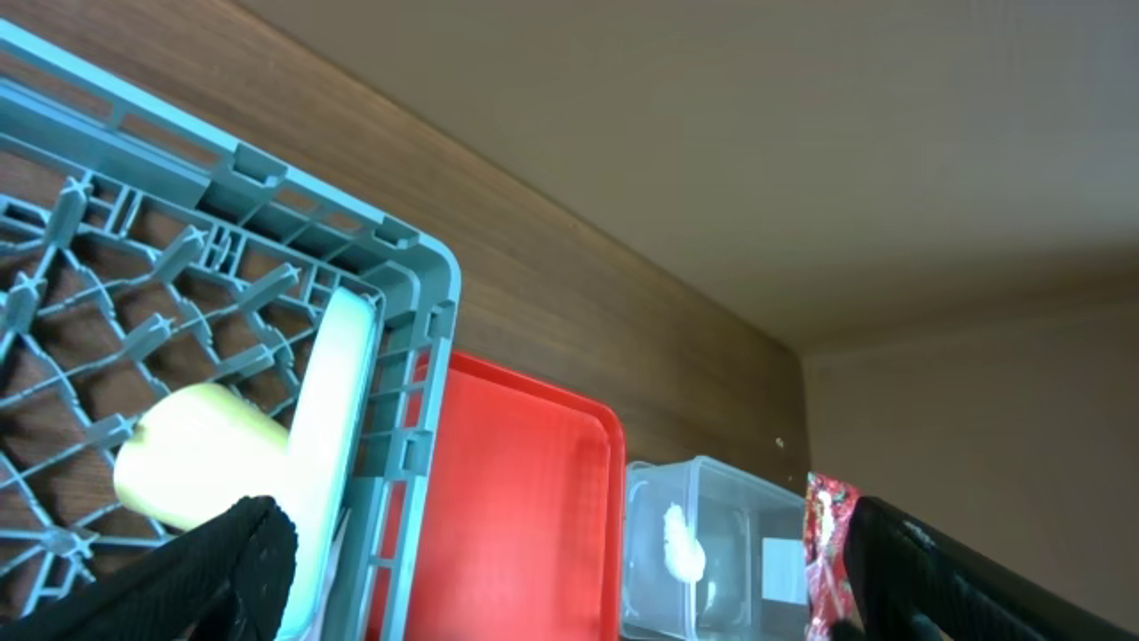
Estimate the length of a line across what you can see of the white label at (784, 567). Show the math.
Physical size ≈ 7.5 cm
Edges: (784, 540), (784, 600)
Size in the image = 600 - 540 = 60 px
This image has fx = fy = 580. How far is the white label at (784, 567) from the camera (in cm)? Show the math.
Depth = focal length × physical size / size in the image = 580 × 7.5 / 60 = 72.5 cm
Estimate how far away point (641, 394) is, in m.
0.718
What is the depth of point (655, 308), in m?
0.781
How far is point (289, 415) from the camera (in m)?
0.404
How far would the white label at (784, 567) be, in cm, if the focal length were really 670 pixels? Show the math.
Depth = focal length × physical size / size in the image = 670 × 7.5 / 60 = 83.8 cm
